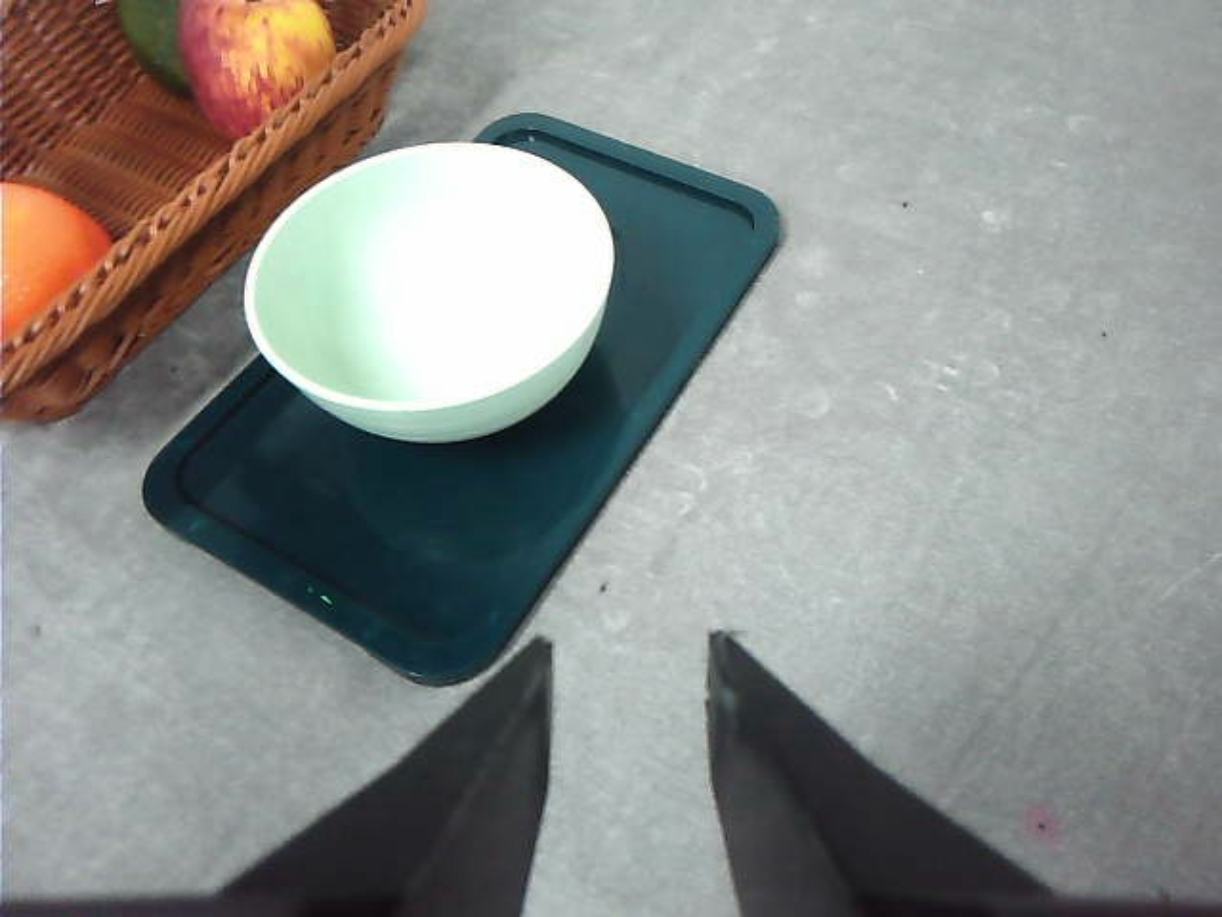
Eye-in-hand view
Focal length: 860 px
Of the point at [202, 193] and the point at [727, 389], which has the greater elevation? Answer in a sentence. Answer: It's the point at [202, 193].
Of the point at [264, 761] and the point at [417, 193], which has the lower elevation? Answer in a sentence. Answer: It's the point at [264, 761].
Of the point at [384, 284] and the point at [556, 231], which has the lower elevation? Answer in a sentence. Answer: It's the point at [384, 284].
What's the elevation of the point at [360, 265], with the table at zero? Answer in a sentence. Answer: Its height is 1.2 inches.
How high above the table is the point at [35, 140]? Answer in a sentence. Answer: Its height is 0.6 inches.
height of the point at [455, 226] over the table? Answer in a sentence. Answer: It's 1.3 inches up.
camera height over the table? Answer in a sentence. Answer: It's 11.5 inches up.
